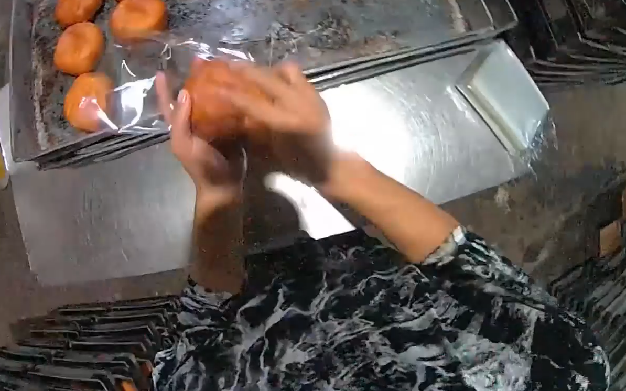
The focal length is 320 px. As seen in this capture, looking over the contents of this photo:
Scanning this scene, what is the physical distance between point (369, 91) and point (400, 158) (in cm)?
13.8

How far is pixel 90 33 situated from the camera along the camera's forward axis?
351 mm

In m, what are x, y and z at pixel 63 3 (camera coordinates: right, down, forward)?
(-0.415, -0.312, 0.343)

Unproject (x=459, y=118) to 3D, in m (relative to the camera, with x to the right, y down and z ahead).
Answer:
(0.292, -0.146, 0.578)

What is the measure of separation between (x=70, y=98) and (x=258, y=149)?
334 mm

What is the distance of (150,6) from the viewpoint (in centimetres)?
37.9

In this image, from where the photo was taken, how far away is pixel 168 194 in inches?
22.44

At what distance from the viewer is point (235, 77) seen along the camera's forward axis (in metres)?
0.28

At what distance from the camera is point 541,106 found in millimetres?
545

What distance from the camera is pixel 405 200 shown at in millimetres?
333

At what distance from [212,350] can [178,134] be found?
227mm

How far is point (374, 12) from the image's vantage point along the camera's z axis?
18.47 inches

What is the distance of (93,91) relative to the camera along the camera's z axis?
1.217ft

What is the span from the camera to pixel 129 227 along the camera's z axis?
565 mm

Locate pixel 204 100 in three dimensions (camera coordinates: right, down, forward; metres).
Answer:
(-0.099, -0.086, 0.276)
